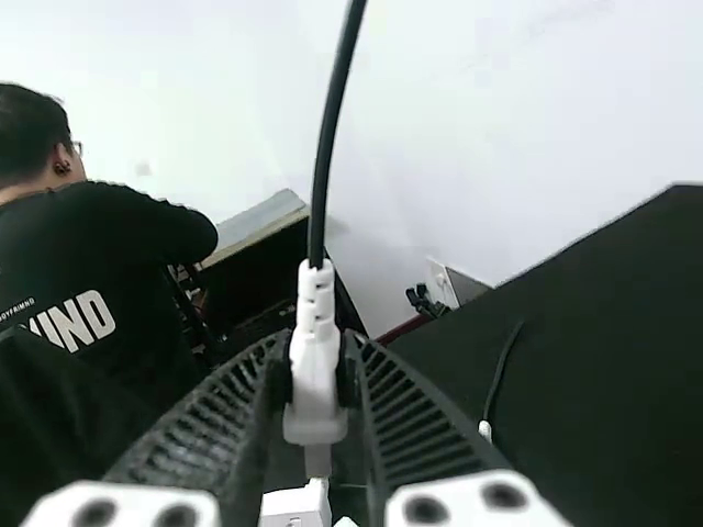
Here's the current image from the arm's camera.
The white plug @ [315, 368] vs the spot at [267, 205], which is nearer the lens? Tell me briefly.

The white plug @ [315, 368], I think.

Depth estimate for the spot at [378, 415], please. Tell me briefly.

9.3 cm from the camera.

I need the actual distance from the spot at [392, 405] to the spot at [458, 268], not the on-screen one. Tell me briefly.

Estimated: 117.9 cm.

Distance of the spot at [395, 145] from the lens? Tell me briefly.

119.4 cm, roughly.

From the viewpoint of this shot, is the spot at [392, 405] under 5.3 cm away?

no

Is the spot at [403, 81] at a shallower depth than the spot at [242, 410]?

no

What is the depth value of the spot at [458, 268]? Tell me briefly.

Somewhere near 124.2 cm.

